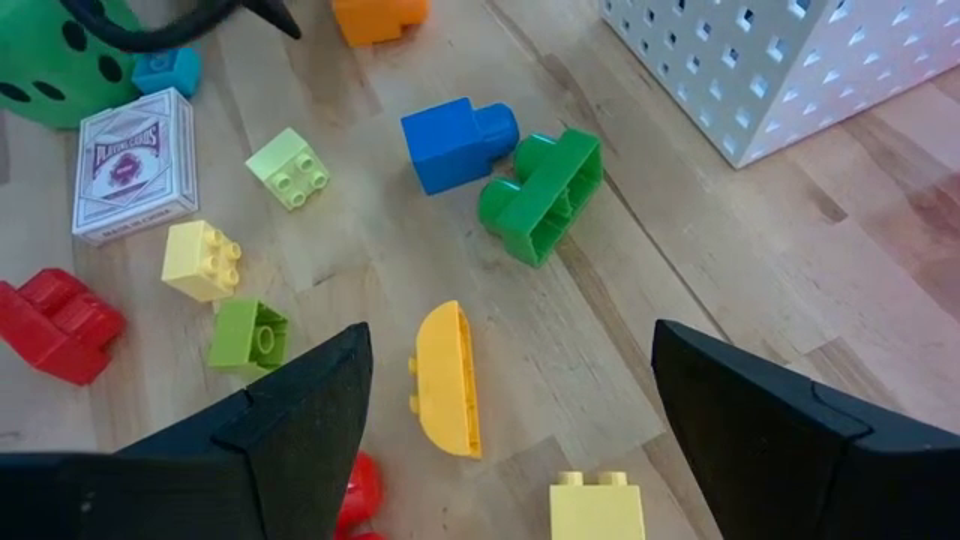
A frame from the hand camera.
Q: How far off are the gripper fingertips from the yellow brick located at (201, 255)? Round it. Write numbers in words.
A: twenty centimetres
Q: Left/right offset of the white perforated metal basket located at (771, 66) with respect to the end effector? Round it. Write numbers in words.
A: right by eleven centimetres
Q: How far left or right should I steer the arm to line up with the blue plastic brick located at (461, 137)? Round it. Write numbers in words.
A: left by two centimetres
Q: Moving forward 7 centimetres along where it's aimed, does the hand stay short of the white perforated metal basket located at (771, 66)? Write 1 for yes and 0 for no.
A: 1
